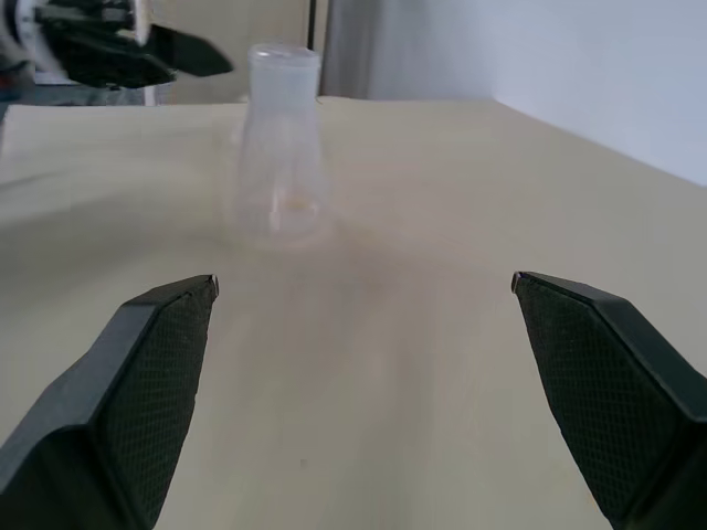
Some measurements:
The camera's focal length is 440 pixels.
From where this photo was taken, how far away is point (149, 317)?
0.070 m
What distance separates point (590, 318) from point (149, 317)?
0.073 m
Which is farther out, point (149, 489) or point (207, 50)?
point (207, 50)
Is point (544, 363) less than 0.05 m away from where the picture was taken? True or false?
false
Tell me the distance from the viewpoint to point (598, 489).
0.070 m
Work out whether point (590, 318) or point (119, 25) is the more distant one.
point (119, 25)
